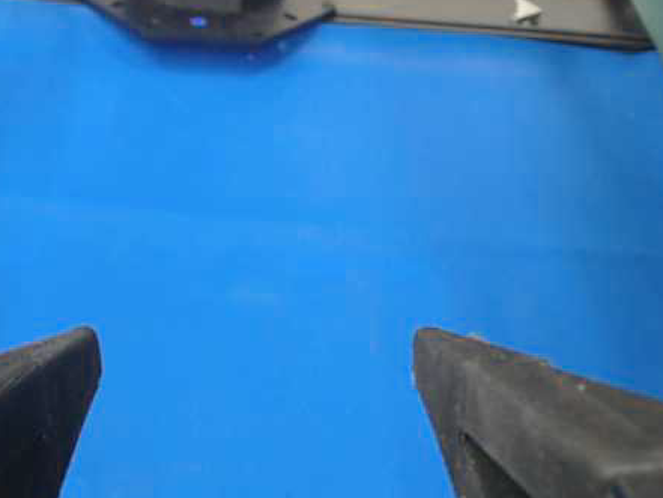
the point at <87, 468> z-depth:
43.2cm
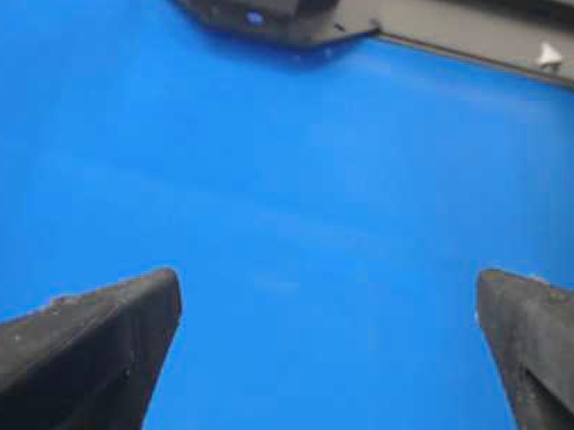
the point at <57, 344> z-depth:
11.1cm
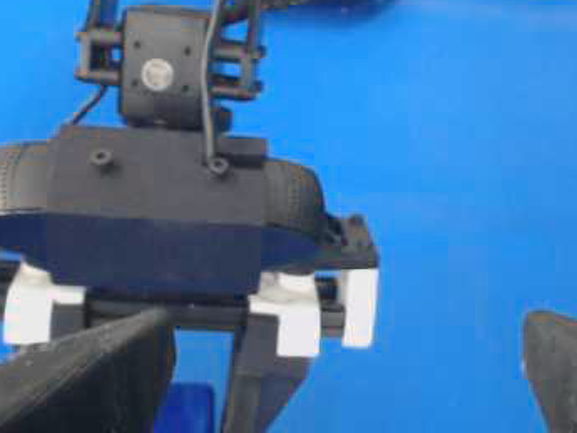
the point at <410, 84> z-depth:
66.0cm
